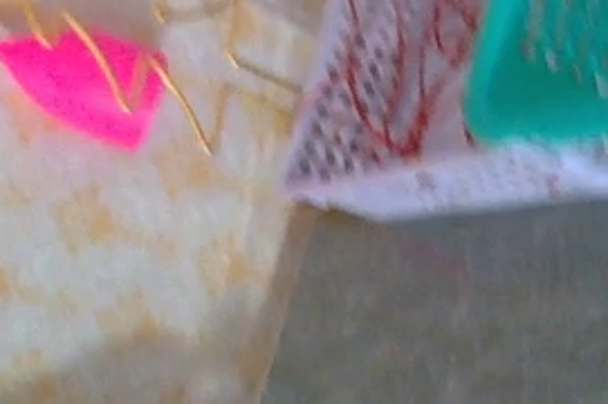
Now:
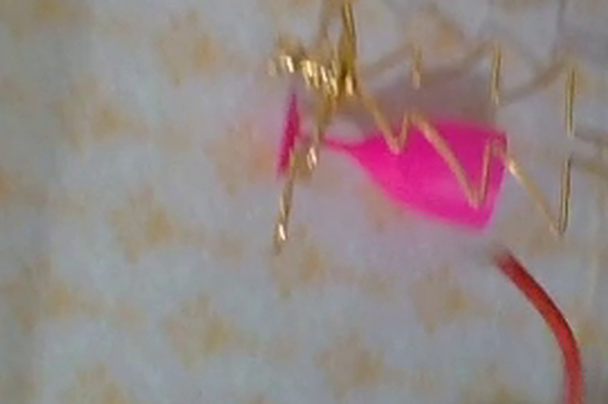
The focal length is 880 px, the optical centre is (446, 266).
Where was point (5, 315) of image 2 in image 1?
out of view
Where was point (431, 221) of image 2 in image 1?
[83, 138]
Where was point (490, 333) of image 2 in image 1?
[137, 259]
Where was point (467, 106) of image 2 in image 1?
[133, 28]
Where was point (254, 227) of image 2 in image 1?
out of view
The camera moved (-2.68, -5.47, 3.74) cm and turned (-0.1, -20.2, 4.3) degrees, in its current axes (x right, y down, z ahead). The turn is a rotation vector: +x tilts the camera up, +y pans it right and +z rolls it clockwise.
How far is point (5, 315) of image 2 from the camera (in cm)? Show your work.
Same point in image 1: out of view, so can't triangulate
Estimated depth ≈ 65.9 cm
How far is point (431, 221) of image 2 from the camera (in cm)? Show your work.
Same point in image 1: (83, 138)
Lens distortion: small
Without the rotation = (83, 138) rotated by (0.1, 20.2, -4.3) degrees = (404, 161)
Disparity in y = 161 − 221 = -60 px
Pixels from centre = 161 − 266 = -105 px
Depth = (focal length × move down − pixels from centre × move ahead) ÷ disparity = (880 × (-5.47) − (-105) × 3.74) ÷ (-60) = (-4813.6 − (-392.7)) ÷ (-60) = -4420.9 ÷ (-60) = 73.7 cm
